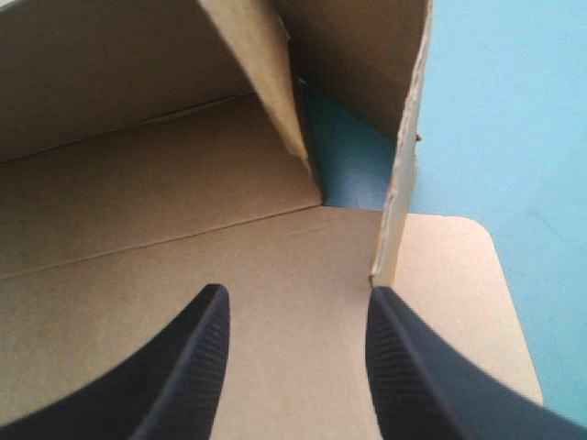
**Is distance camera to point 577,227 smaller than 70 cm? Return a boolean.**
true

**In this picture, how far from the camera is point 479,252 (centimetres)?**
It's about 27.4 cm away.

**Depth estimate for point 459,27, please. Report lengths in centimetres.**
Depth: 31.6 cm.

